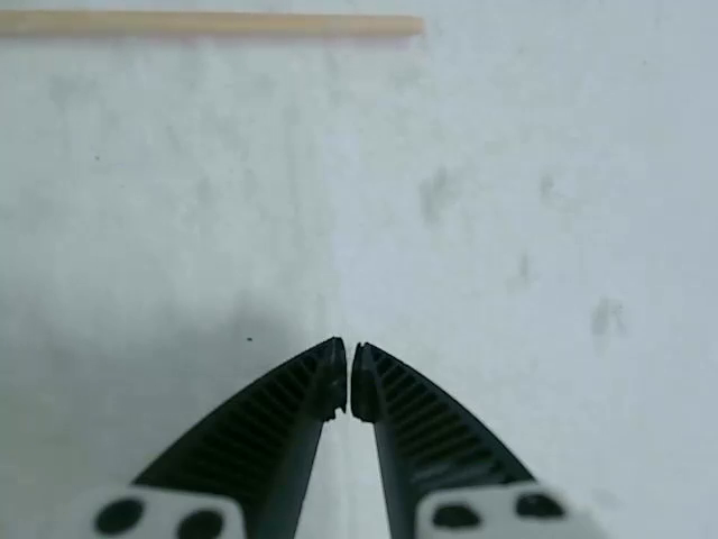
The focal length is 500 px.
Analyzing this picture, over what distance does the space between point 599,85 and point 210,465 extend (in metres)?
0.192

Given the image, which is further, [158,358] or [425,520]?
[158,358]

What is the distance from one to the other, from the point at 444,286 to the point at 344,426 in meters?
0.054

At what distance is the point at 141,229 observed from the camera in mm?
136

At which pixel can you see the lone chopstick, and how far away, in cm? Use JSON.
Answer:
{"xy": [213, 21], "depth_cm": 14.9}

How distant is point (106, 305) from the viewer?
13.0 cm

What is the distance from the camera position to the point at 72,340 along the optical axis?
0.127 m

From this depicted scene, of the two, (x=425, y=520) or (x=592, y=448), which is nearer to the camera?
(x=425, y=520)

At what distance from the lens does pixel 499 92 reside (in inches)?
7.15

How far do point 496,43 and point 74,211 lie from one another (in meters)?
0.148

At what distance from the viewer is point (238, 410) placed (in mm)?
100

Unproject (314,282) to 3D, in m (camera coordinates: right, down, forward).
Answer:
(-0.017, 0.004, 0.150)

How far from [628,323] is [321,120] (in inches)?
5.18

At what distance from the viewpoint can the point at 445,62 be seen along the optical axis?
0.575 feet

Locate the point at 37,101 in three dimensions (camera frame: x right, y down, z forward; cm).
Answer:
(-8.6, -4.4, 13.1)

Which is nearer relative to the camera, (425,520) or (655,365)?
(425,520)

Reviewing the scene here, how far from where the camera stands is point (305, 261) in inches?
5.89

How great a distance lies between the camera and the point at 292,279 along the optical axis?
148 millimetres
